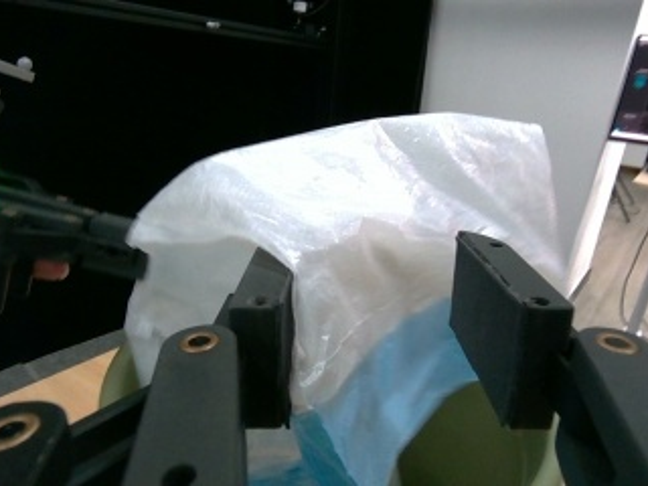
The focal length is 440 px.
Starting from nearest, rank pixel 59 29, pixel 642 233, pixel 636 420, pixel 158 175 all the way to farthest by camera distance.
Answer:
pixel 636 420 → pixel 59 29 → pixel 158 175 → pixel 642 233

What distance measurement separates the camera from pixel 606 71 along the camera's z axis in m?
1.506

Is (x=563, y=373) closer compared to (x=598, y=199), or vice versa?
(x=563, y=373)

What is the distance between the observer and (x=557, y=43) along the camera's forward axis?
157.0cm

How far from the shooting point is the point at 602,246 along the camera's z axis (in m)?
2.886

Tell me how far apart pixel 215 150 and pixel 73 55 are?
1.636 feet

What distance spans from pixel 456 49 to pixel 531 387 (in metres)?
1.962

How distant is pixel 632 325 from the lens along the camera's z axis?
169.2 centimetres

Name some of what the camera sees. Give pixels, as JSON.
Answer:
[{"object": "bag", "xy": [369, 193]}]

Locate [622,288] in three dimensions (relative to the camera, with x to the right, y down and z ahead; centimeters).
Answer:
(158.6, 24.2, 226.5)

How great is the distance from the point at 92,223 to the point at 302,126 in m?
1.503

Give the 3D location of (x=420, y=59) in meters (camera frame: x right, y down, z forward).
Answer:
(0.347, -0.662, 1.570)

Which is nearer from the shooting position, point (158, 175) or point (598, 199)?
point (158, 175)

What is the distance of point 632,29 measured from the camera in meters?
1.434

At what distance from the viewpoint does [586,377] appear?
0.068 m

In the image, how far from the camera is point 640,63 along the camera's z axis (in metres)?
1.478

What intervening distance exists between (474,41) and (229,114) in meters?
1.025

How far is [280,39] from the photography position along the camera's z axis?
1343mm
